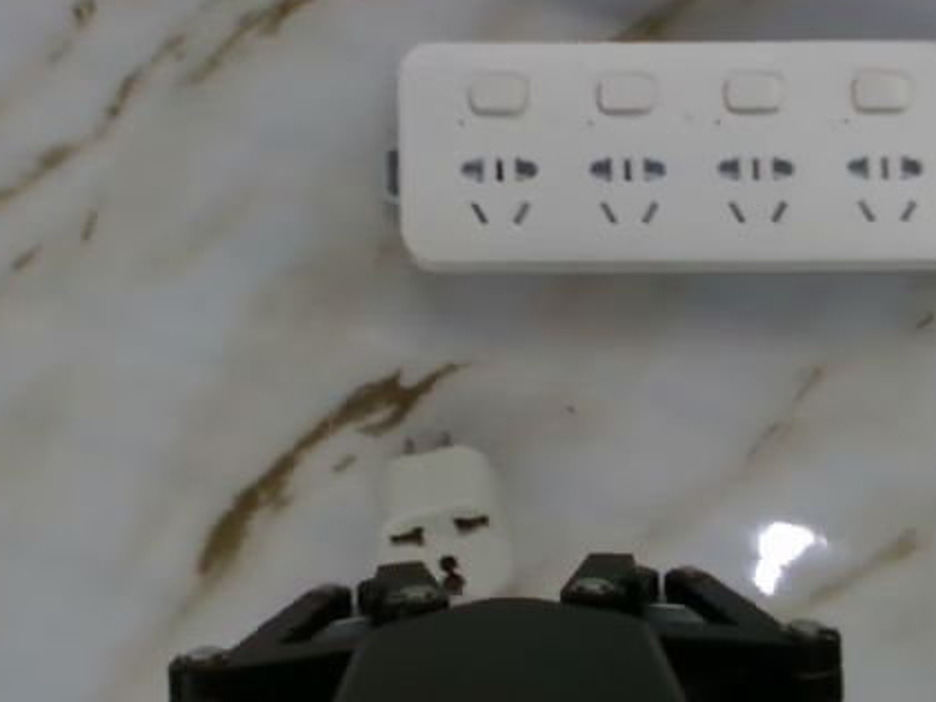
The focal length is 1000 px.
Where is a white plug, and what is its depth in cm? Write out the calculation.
Location: (445, 520)
Edge pixels: (383, 516), (505, 524)
Span in pixels = √((505 - 383)² + (524 - 516)²) = 122 px
Real span ≈ 3.7 cm
Depth = focal length · real span / span in pixels = 1000 · 3.7 / 122 = 30.3 cm
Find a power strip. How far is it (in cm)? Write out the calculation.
Location: (801, 154)
Edge pixels: (717, 45), (717, 267)
Span in pixels = 267 - 45 = 222 px
Real span ≈ 7.4 cm
Depth = focal length · real span / span in pixels = 1000 · 7.4 / 222 = 33.3 cm
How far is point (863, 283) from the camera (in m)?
0.354
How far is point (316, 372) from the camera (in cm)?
34.6
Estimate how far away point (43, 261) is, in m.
0.349
